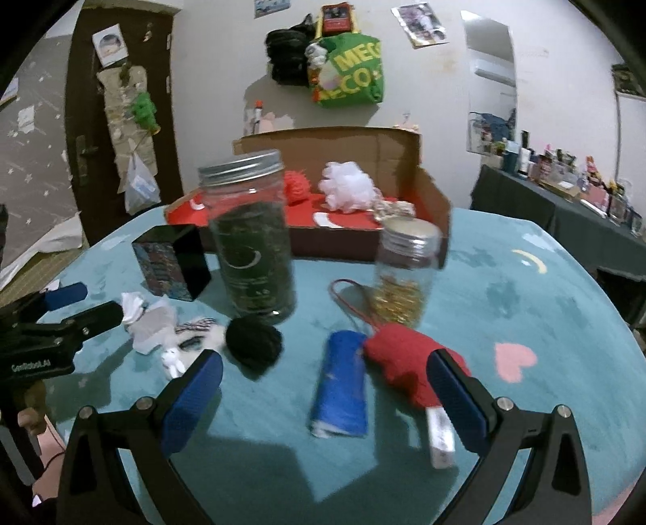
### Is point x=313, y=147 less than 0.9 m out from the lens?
yes

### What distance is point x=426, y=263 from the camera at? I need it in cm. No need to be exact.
15 cm

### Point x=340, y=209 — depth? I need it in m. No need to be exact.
0.39 m

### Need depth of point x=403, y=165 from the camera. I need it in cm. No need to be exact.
41 cm

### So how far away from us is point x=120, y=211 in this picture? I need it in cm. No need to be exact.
93 cm

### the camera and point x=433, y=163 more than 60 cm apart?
yes

